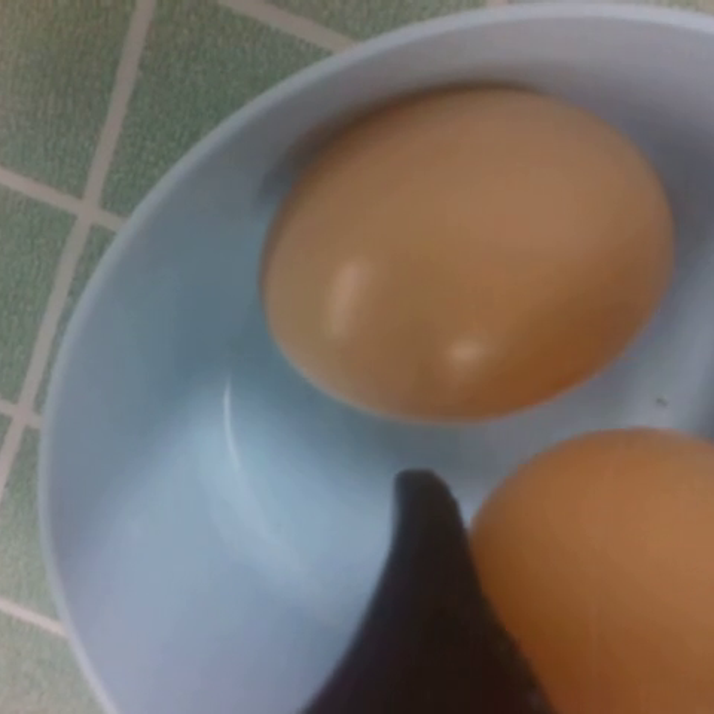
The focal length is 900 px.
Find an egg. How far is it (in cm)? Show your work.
Position in the image: (467, 253)
Edges: (265, 254), (671, 254)
Size in pixels = 671 - 265 = 406 px
True size: about 5.2 cm
Distance from the camera = focal length * true size / size in pixels = 900 * 5.2 / 406 = 11.5 cm
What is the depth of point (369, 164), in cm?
11.0
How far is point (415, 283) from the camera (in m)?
0.11
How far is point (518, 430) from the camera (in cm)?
15.2
